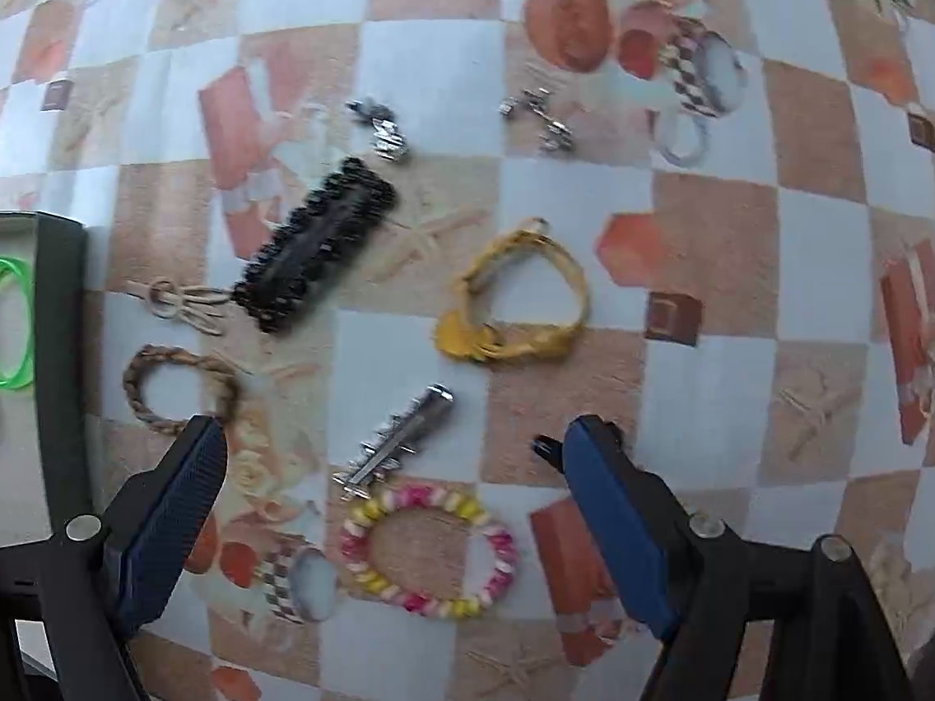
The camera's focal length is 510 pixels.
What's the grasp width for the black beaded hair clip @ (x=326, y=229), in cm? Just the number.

2.8

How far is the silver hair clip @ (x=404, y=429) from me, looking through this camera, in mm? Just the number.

196

